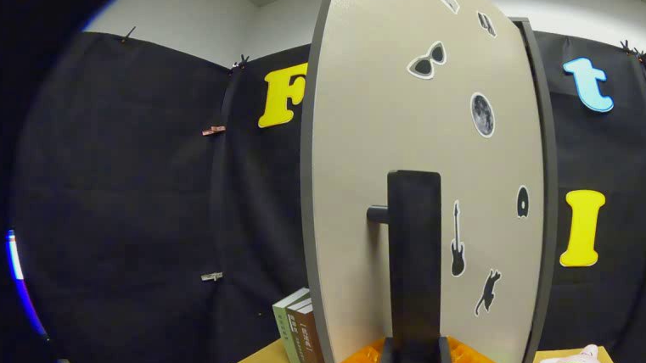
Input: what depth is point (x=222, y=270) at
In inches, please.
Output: Roughly 44.2 inches from the viewpoint.
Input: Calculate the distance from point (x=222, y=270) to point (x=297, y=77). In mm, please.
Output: Just about 933 millimeters.
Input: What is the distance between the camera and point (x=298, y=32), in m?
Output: It's about 1.105 meters away.
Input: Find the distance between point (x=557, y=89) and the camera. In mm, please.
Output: It's 610 millimeters away.
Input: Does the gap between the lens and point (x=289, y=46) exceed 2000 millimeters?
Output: no
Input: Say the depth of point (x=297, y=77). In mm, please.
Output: Somewhere near 990 millimeters.
